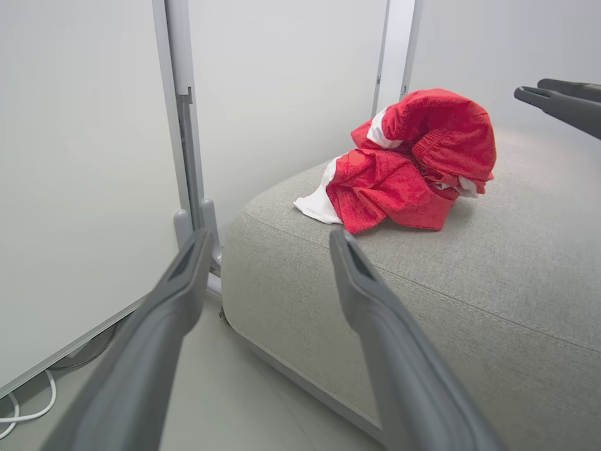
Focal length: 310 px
- Camera-wise, point (205, 180) or the seat @ (474, 282), which is closer?
- Checking point (205, 180) against the seat @ (474, 282), the one with less depth is the seat @ (474, 282).
- Depth to point (256, 151), please.
- The camera is separated from point (256, 151) by 85.9 cm.
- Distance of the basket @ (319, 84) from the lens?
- I'd need a view that shows the basket, and this one doesn't.
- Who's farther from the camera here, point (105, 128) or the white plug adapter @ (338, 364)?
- I can't find the white plug adapter in this picture.
